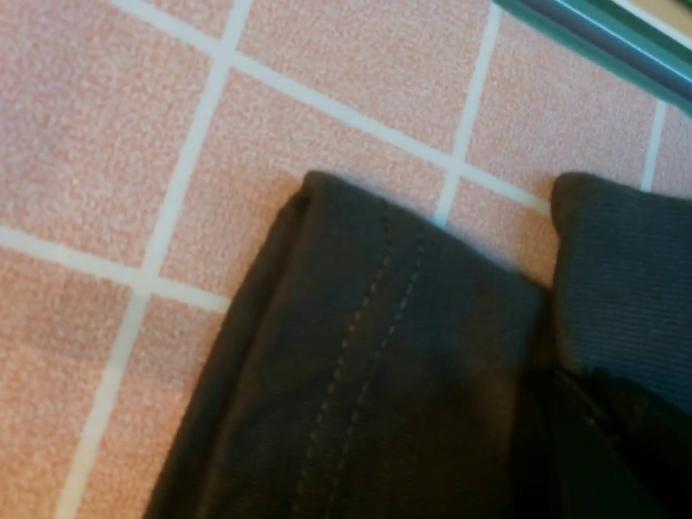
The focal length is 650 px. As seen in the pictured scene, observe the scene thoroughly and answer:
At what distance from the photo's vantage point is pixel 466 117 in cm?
12.6

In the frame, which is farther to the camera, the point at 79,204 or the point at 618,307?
the point at 618,307

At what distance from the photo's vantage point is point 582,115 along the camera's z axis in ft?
0.455

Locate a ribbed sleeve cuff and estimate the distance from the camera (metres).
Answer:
[657,288], 0.128 metres

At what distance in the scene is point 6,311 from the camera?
90 millimetres

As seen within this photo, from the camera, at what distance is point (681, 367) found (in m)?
0.124

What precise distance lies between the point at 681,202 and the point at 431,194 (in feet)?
0.177

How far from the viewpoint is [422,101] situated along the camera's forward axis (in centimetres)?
12.3

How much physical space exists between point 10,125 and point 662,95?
133 mm

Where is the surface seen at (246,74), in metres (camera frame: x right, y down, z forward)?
(-0.017, -0.031, 0.109)

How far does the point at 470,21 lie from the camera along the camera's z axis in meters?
0.129

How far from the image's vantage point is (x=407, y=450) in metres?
0.110

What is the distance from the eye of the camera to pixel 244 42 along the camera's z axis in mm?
109

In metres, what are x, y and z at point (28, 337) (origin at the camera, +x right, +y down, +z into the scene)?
(-0.045, 0.011, 0.091)

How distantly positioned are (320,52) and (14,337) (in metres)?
0.068

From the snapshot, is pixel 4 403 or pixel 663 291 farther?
pixel 663 291

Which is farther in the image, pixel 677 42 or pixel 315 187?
pixel 677 42

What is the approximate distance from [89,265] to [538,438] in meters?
0.075
